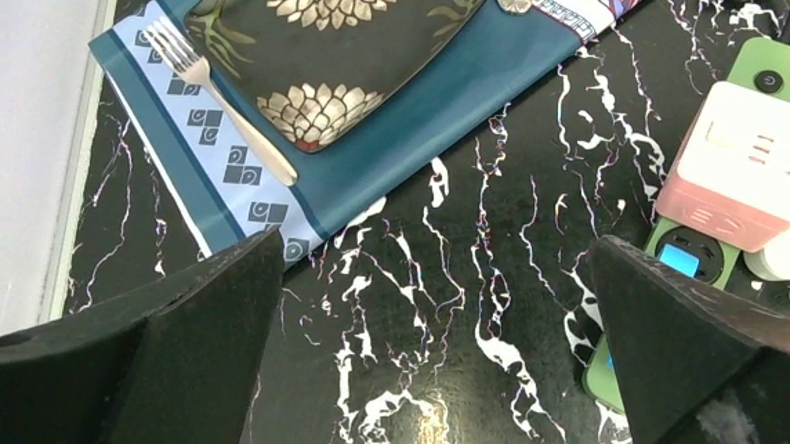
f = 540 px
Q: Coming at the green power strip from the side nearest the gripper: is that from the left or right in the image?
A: Left.
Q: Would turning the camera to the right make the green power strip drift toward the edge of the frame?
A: No.
